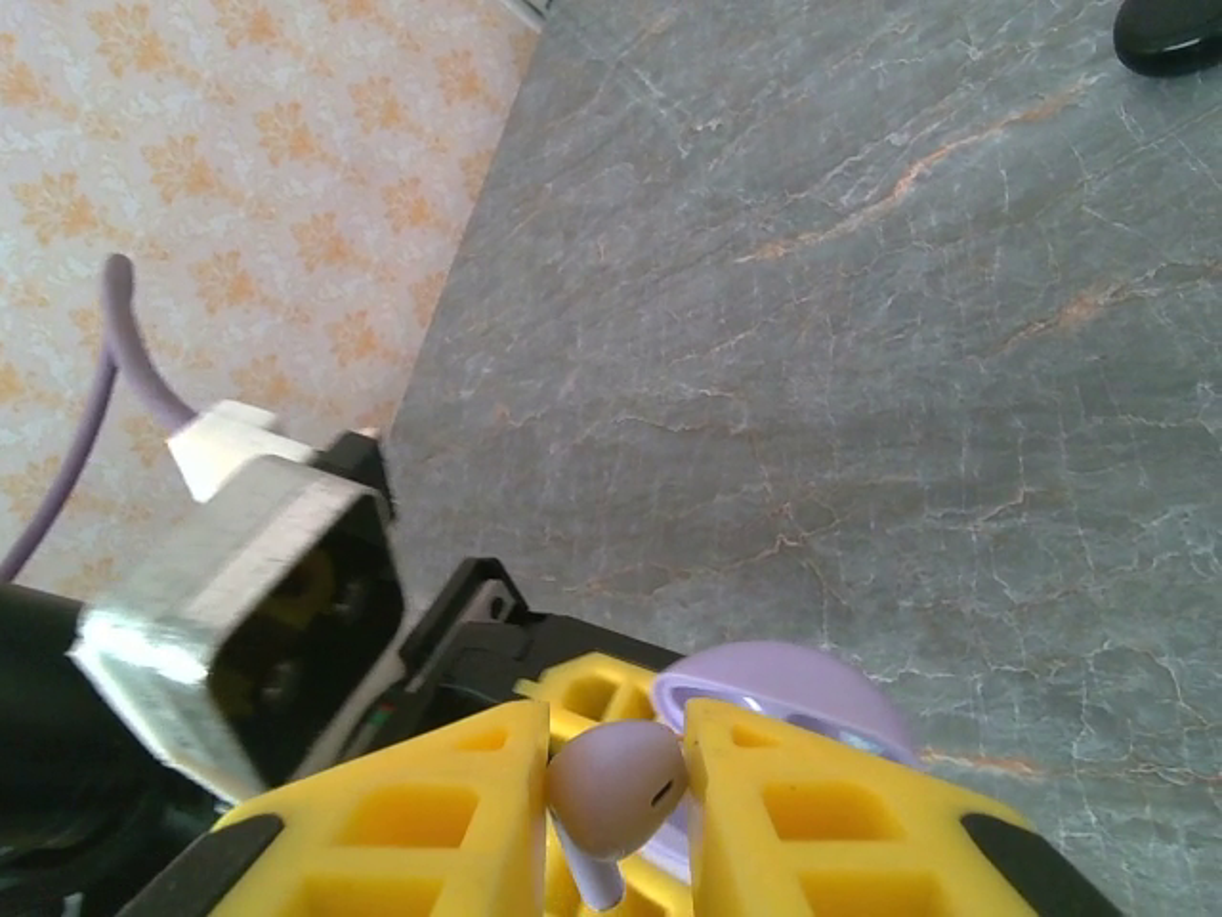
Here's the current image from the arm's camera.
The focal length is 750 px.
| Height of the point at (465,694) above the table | 0.19 metres |
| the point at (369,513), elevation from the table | 0.23 metres |
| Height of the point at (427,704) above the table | 0.20 metres |
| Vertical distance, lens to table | 0.29 metres |
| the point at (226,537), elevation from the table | 0.25 metres |
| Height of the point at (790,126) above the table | 0.00 metres |
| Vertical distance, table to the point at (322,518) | 0.24 metres |
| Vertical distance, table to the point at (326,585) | 0.24 metres |
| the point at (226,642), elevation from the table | 0.25 metres |
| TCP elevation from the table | 0.22 metres |
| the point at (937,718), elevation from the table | 0.00 metres |
